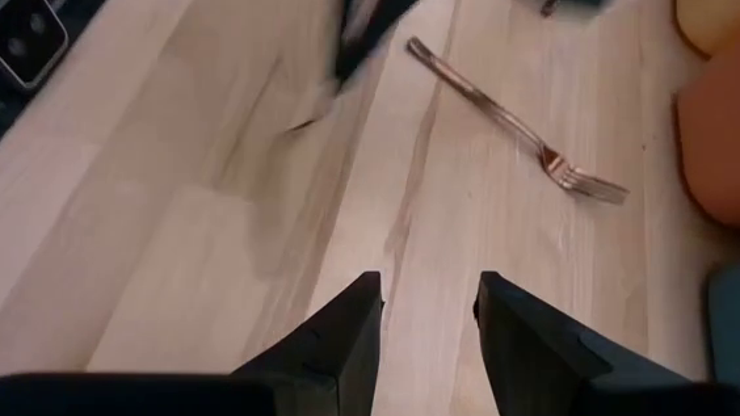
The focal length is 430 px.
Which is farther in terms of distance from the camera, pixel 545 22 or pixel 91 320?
pixel 545 22

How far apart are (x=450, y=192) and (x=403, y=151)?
0.043m

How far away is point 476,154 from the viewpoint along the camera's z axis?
1.011 ft

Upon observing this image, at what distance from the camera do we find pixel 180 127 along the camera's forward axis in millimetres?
261

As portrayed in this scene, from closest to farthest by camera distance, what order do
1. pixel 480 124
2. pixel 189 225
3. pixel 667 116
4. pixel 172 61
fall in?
pixel 189 225, pixel 172 61, pixel 480 124, pixel 667 116

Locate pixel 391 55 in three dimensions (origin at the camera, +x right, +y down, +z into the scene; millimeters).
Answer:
(17, -115, 322)

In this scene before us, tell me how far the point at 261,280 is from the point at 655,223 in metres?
0.301

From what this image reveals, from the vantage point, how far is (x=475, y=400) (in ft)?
0.797

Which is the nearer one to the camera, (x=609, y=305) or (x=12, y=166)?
(x=12, y=166)

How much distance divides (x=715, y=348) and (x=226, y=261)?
33.4 centimetres

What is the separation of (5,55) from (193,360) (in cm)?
17.8

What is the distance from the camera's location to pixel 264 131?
0.899 feet

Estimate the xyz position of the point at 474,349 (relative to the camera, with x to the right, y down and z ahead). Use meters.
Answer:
(0.064, 0.086, 0.254)

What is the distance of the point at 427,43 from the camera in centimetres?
33.6

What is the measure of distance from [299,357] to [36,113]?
26.3cm

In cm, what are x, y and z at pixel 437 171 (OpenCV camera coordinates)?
(4.7, -2.5, 29.5)

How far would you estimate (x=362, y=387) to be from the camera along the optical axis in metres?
0.076

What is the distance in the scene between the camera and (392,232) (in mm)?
270

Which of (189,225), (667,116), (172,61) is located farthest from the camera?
(667,116)

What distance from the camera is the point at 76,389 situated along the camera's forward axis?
0.036m

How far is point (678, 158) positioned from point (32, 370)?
0.472 metres

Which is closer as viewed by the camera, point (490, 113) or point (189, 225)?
point (189, 225)

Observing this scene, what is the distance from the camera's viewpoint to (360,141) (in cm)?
28.9
